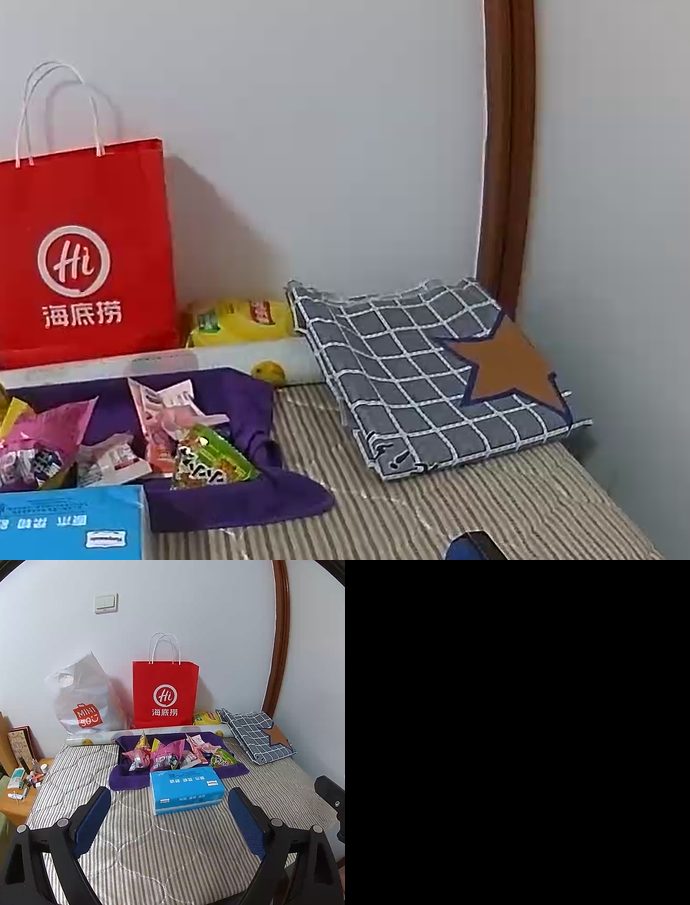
Query: Find the depth of the point at (592, 128).
Result: Approximately 23.9in
Query: Can you tell how far the folded checked cloth at (431, 368) is from the camera?
Result: Approximately 23.9in
Query: Let me check the distance from the folded checked cloth at (431, 368) to the purple cloth at (243, 493).
Result: Approximately 11.1in
Query: Identify the one closer to the camera: the yellow snack bag at (238, 319) or the red paper bag at (72, 256).
Result: The red paper bag
Query: I want to know how far the point at (331, 284) is from the yellow snack bag at (238, 319).
Result: Approximately 6.2in
Query: the depth at the purple cloth at (243, 493)?
Result: Approximately 15.4in
